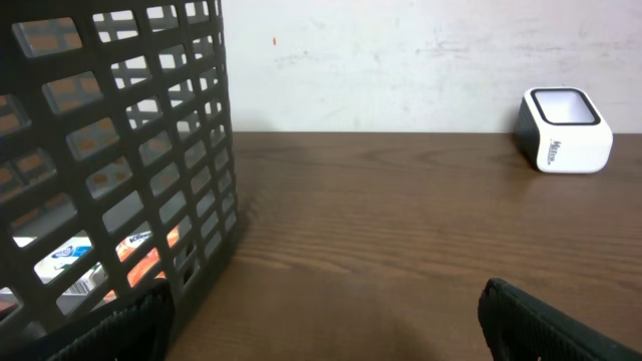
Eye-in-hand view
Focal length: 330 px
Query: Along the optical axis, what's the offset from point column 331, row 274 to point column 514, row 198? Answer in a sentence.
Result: In this image, point column 514, row 198 is behind point column 331, row 274 by roughly 3.5 in.
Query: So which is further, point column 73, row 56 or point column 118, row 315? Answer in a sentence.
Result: Checking point column 73, row 56 against point column 118, row 315, the farther from the camera turns out to be point column 73, row 56.
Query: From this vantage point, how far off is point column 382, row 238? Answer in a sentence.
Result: From the lens, point column 382, row 238 is about 14.3 in away.
